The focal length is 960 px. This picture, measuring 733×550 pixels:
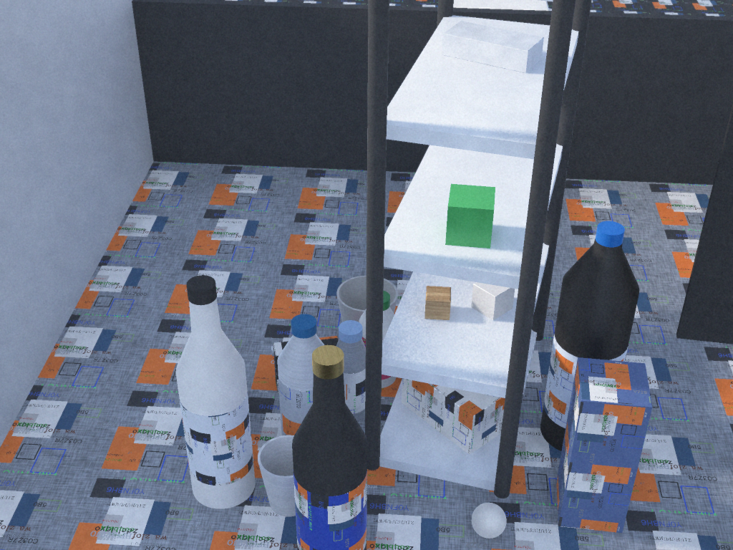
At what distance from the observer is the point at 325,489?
95.0 cm

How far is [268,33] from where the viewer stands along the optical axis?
167.2cm

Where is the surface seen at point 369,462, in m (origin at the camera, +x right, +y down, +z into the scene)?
(0.004, 0.230, 1.180)

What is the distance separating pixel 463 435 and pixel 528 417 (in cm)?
12.7

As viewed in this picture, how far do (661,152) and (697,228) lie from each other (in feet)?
0.568

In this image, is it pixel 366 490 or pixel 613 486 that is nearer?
pixel 366 490

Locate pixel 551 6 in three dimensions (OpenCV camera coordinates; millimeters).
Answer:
(899, -1305, 4655)

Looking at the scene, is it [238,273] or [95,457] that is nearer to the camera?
[95,457]

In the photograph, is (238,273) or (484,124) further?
(238,273)

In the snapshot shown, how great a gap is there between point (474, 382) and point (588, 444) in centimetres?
13.9

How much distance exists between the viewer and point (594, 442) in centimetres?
103.4

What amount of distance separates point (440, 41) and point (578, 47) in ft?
0.564

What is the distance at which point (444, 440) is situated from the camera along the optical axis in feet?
3.968

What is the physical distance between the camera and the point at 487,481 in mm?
1155

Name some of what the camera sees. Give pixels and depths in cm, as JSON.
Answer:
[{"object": "box", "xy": [602, 443], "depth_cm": 103.4}]

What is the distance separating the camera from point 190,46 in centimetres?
169.7

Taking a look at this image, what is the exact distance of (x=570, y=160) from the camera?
1.770 meters

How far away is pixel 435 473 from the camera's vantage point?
1.173m
